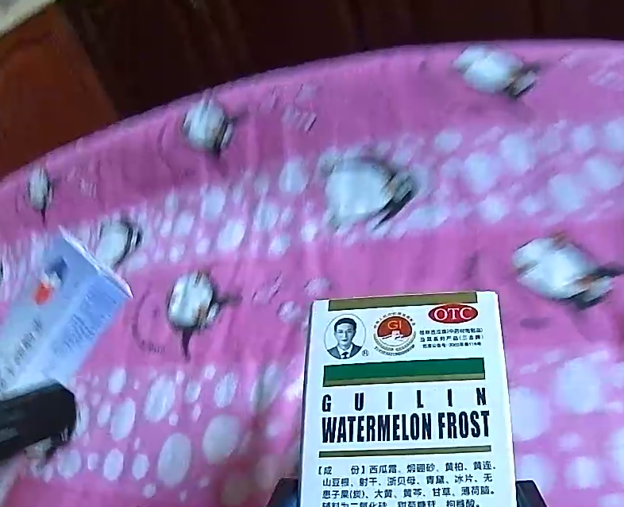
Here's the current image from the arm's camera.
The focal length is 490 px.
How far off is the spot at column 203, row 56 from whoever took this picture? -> 1.200 metres
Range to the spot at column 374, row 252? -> 0.245 metres
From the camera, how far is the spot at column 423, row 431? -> 0.105 metres
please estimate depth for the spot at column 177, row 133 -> 0.350 metres
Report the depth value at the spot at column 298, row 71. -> 0.325 metres
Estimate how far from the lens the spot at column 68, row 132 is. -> 1.179 metres
